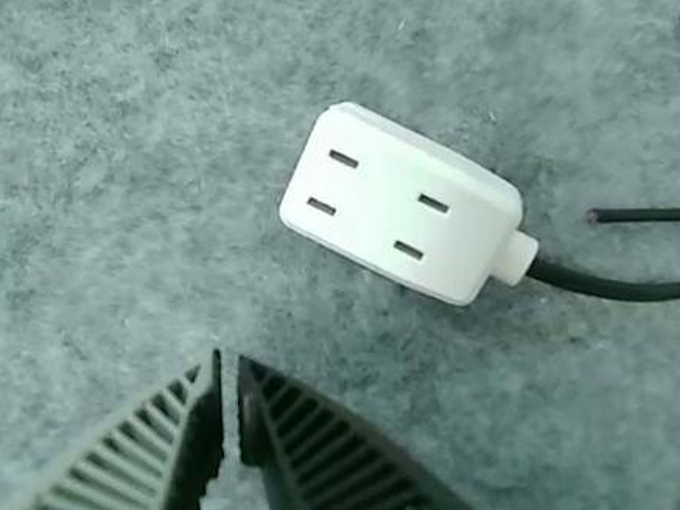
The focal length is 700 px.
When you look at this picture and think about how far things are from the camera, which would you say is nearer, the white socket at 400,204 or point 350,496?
point 350,496
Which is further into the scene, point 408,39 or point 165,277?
point 408,39
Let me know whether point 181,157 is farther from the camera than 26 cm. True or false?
false
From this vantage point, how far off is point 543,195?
18.4 cm
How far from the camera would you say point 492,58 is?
19.8 cm
